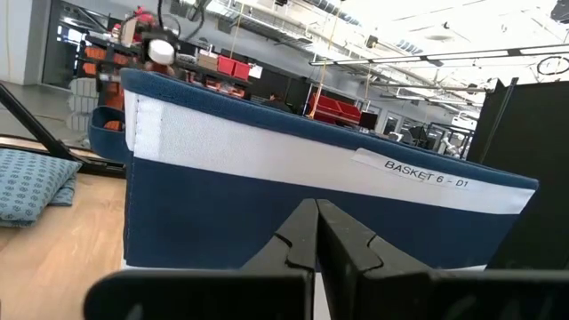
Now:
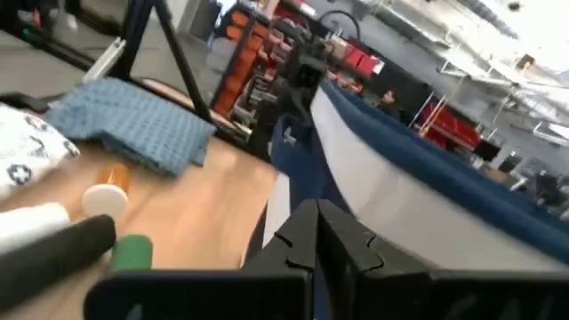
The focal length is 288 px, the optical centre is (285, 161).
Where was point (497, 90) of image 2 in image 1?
[360, 69]
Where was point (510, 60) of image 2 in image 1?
[361, 42]
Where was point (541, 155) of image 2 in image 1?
[408, 112]
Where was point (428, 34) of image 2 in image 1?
[291, 33]
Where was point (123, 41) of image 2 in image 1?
out of view
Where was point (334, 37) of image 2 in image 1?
[203, 52]
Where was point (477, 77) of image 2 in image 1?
[342, 62]
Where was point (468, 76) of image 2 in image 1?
[335, 63]
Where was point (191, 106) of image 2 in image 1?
[44, 149]
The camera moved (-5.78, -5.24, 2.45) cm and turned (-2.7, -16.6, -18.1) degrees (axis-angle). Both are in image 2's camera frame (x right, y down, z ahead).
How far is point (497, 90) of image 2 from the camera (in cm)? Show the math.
In image 1: (360, 69)
Lens distortion: small
Without the rotation = (360, 69) rotated by (2.7, 16.6, 18.1) degrees = (493, 86)
Disparity in x = 493 - 497 = -4 px, too small to triangulate
Depth ~ 392.9 cm
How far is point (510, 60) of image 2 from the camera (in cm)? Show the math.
In image 1: (361, 42)
Lens distortion: small
Without the rotation = (361, 42) rotated by (2.7, 16.6, 18.1) degrees = (506, 56)
Disparity in x = 506 - 510 = -4 px, too small to triangulate
Depth ~ 374.1 cm
